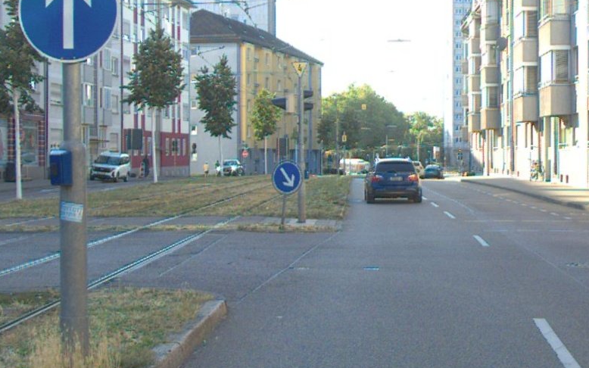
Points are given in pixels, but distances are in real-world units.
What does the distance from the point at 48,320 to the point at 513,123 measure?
6415 centimetres

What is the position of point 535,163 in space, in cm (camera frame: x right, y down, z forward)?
(1220, -97, 6103)

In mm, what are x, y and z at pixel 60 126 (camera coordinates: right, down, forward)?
(-15053, -3549, 80398)

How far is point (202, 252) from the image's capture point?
18663mm

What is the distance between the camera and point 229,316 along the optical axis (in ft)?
37.7

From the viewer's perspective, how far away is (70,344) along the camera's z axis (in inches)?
354

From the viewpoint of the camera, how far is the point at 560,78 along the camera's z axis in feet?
173

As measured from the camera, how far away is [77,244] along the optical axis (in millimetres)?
20517

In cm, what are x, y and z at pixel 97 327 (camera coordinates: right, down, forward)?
(-158, 110, 1003)

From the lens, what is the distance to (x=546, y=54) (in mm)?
54867

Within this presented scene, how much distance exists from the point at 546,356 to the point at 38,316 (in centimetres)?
461

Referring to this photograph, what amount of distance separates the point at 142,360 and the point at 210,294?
4.11m

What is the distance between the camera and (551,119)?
58110mm

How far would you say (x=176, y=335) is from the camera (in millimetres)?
9537

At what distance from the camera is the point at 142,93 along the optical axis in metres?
60.8
